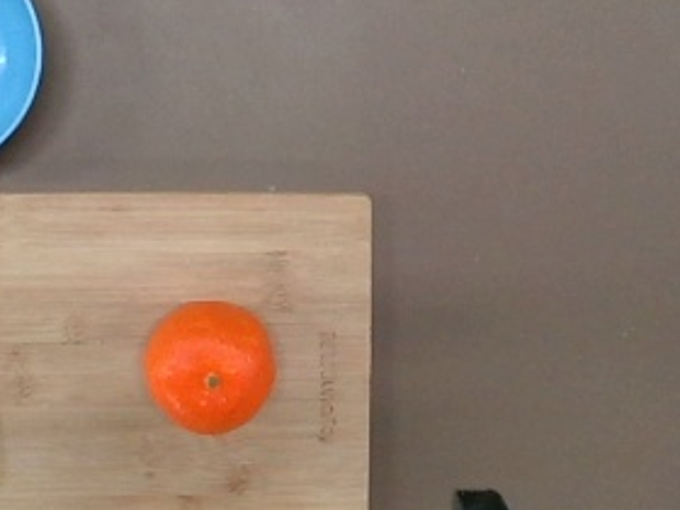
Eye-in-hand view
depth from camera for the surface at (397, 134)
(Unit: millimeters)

592 mm

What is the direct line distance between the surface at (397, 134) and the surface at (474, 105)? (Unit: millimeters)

52 mm

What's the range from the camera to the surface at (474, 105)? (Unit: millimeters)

596 mm

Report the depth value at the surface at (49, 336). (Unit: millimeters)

563 mm

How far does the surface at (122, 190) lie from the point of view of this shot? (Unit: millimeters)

572 mm

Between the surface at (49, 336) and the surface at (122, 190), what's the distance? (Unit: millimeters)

99 mm

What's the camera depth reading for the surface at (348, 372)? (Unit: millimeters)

592 mm

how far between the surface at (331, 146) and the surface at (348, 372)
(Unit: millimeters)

139 mm

